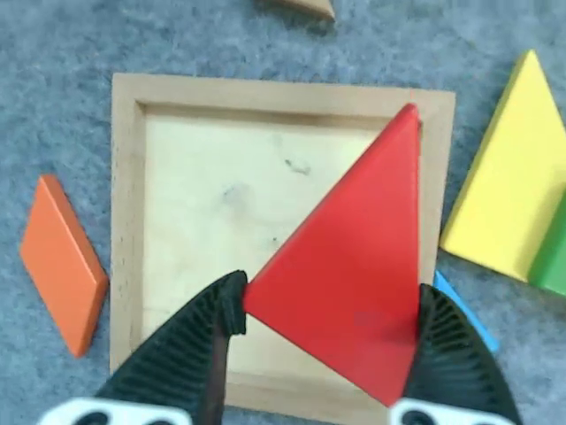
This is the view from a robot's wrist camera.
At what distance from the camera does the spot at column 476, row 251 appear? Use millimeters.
132
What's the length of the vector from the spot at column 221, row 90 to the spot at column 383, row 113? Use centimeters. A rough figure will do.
6
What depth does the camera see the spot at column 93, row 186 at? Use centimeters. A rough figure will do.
16
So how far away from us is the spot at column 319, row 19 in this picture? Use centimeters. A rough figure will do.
14
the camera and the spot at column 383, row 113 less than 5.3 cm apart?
no
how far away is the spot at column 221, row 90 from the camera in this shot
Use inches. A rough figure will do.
5
